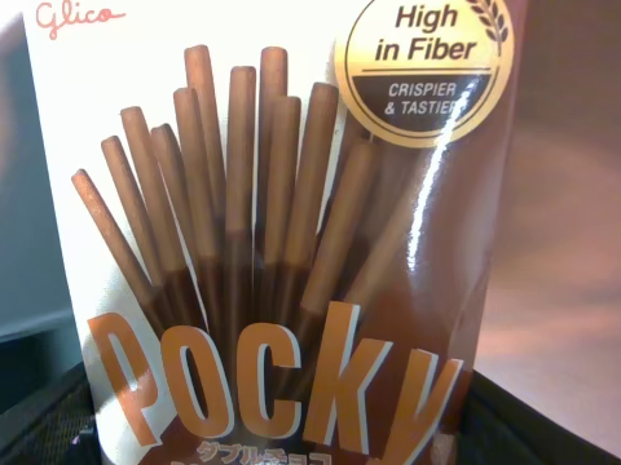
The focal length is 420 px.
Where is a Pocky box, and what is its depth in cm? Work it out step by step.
Position in the image: (276, 133)
Opposite edges: (60, 232), (492, 232)
Size in the image = 492 - 60 = 432 px
True size ~ 7.3 cm
Depth = focal length * true size / size in the image = 420 * 7.3 / 432 = 7.1 cm
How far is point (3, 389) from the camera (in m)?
0.291
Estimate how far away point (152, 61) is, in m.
0.067
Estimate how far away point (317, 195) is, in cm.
6.6
